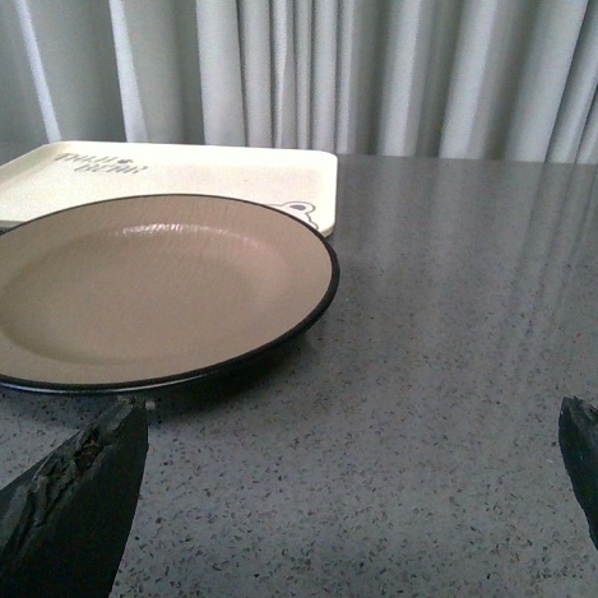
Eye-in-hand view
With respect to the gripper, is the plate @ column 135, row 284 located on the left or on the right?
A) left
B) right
A
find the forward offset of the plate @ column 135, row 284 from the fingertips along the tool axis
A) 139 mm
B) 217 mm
B
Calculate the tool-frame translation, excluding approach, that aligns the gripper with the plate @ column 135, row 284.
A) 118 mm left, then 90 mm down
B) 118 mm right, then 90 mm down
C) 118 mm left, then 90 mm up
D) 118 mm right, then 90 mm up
A
